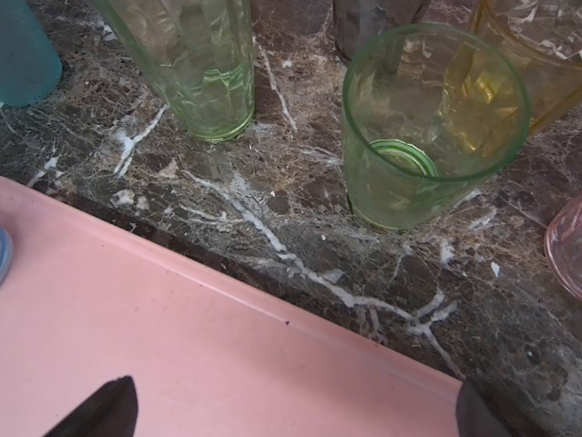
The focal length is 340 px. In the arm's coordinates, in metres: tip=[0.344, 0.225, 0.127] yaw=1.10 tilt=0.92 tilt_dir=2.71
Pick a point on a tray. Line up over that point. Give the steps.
Tray: at (282, 408)
Spot straight below the gripper: (300, 389)
Error right in the picture ≈ -0.010 m
Error up in the picture ≈ -0.009 m
Picture right, in the arm's axes = (cos(yaw), sin(yaw)) = (cos(1.10), sin(1.10)) = (0.454, 0.891)
Picture up, in the arm's axes = (-sin(yaw), cos(yaw)) = (-0.891, 0.454)
Move = error right · picture right + error up · picture up = -0.010 · (0.454, 0.891) + (-0.009) · (-0.891, 0.454) = (0.003, -0.013) m
Target = tip + move = (0.344, 0.225) + (0.003, -0.013) = (0.347, 0.212) m
Distance to move = √(0.003² + (-0.013)²) = 0.013 m
Already lined up (within 0.02 m)? 0.013 < 0.02, so yes
